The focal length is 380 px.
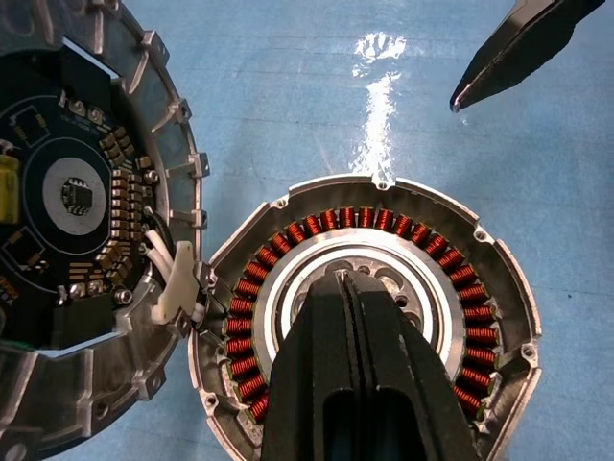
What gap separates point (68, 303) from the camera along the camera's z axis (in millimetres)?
76

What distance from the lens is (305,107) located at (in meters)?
0.196

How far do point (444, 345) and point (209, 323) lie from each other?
0.069 meters

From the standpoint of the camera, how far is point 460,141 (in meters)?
0.173

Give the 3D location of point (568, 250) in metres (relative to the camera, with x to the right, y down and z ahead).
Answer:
(0.100, 0.006, 0.143)

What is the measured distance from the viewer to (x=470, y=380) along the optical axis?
10.1 cm

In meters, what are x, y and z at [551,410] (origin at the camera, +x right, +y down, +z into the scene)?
(0.078, 0.056, 0.119)

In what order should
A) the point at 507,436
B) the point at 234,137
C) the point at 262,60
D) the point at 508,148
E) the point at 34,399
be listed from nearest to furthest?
the point at 34,399 < the point at 507,436 < the point at 508,148 < the point at 234,137 < the point at 262,60

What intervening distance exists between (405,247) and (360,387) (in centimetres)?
6.5

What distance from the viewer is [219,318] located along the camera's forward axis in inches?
4.73

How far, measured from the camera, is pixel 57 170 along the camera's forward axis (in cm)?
7.5

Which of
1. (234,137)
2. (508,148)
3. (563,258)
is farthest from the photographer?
(234,137)

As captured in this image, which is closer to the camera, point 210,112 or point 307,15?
point 210,112

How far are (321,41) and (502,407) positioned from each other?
204mm

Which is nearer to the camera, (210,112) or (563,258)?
(563,258)

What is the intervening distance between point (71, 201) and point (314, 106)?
14.3 cm

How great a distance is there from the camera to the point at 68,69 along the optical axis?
0.248ft

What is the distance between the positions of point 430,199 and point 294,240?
0.047 metres

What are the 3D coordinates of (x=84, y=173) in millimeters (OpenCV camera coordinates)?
(-48, -13, 81)

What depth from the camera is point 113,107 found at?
9.1 cm

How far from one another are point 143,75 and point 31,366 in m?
0.070

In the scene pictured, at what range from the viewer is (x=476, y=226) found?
115 millimetres
